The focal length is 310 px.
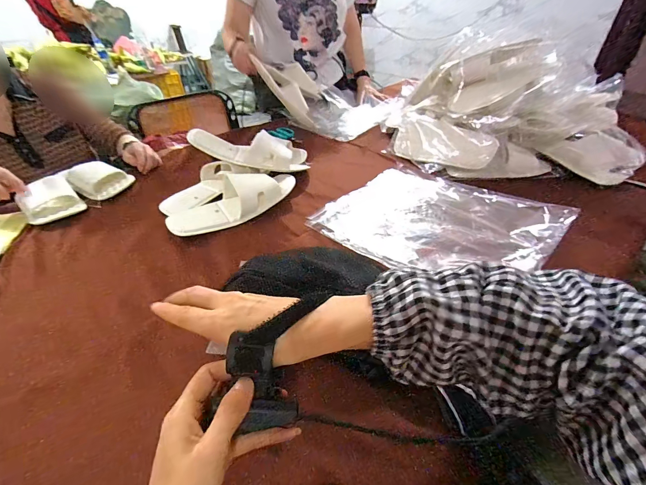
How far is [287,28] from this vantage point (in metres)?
1.001

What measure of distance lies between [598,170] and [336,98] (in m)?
0.703

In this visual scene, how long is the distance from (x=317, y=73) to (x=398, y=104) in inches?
12.06

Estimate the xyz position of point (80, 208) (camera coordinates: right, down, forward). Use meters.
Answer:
(-0.538, -0.074, 0.692)

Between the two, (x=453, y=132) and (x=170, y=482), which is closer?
(x=170, y=482)

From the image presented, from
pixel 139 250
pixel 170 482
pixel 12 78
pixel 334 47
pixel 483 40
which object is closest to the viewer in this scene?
pixel 170 482

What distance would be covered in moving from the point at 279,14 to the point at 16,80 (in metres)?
0.756

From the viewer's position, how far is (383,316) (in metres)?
0.235

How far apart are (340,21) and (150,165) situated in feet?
2.583

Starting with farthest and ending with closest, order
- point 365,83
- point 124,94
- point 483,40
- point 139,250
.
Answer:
1. point 124,94
2. point 365,83
3. point 483,40
4. point 139,250

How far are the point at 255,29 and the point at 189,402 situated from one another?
3.975 feet

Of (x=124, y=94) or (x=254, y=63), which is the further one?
(x=124, y=94)

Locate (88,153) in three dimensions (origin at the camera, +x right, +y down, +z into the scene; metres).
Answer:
(-0.736, -0.278, 0.985)

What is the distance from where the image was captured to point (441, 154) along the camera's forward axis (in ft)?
2.443

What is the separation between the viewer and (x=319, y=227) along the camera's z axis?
23.41 inches

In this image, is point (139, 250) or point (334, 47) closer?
point (139, 250)

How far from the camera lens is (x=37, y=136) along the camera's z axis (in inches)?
34.58

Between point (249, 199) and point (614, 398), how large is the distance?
58.3 cm

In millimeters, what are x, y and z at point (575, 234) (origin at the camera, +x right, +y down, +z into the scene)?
(601, -17, 718)

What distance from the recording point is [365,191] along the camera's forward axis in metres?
0.681

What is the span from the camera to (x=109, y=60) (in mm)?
2216

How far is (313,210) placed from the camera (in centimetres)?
65.0

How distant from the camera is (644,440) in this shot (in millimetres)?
167
